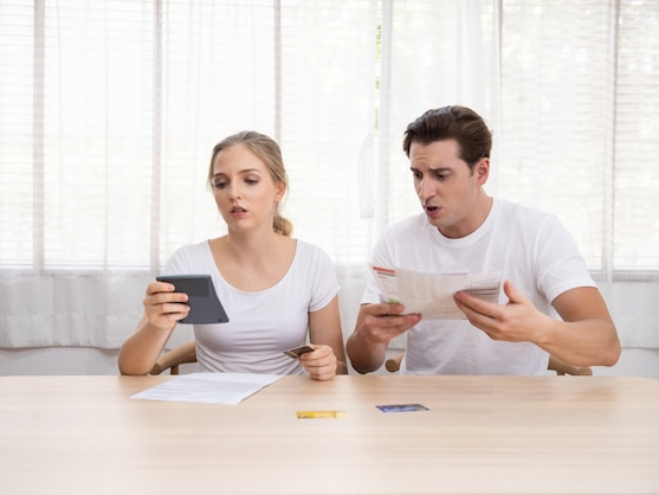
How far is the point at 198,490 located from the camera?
0.90 m

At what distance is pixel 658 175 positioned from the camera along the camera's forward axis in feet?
10.2

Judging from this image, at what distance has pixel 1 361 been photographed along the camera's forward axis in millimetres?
2993

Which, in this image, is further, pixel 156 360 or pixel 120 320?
pixel 120 320

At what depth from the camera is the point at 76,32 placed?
2955mm

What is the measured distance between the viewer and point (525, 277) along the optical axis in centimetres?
198

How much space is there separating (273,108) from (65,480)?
230cm

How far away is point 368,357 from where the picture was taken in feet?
6.30

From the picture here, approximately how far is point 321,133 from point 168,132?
740 millimetres

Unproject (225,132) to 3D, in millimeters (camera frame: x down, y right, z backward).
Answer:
(-564, -509, -2998)

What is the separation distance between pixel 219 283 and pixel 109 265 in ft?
3.91

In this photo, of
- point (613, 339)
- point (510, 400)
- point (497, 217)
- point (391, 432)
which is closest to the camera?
point (391, 432)

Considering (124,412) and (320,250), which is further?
(320,250)

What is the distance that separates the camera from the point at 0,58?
294 centimetres

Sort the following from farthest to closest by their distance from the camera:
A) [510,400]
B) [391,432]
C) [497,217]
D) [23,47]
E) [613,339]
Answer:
[23,47] → [497,217] → [613,339] → [510,400] → [391,432]

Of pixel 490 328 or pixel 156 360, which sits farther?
pixel 156 360

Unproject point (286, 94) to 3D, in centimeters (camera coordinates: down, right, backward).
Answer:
(-75, -21, -301)

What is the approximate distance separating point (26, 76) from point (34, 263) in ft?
2.98

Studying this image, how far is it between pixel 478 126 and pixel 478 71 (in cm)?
108

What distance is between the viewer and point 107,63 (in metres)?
2.95

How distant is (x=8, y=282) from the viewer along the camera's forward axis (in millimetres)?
2944

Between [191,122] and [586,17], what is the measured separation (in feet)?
6.60

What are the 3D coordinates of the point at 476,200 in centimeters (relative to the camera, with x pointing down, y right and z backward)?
(-15, 48, -204)
